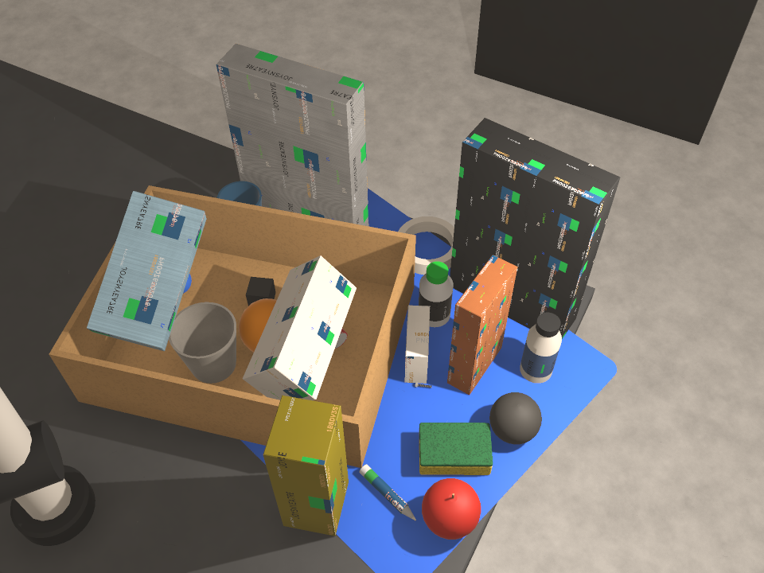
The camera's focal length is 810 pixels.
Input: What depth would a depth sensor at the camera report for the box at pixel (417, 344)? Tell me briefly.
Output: Looks like 42.4 inches.
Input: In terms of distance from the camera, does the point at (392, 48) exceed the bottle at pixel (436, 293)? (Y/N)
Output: Y.
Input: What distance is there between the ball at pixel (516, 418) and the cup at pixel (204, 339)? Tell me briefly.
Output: The distance is about 17.5 inches.
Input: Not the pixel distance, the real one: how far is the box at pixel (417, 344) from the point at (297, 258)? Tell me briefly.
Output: My estimate is 10.1 inches.
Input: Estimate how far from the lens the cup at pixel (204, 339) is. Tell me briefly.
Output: Roughly 44.9 inches.
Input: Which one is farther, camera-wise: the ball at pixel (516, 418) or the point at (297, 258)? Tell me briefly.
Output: The point at (297, 258) sits farther back.
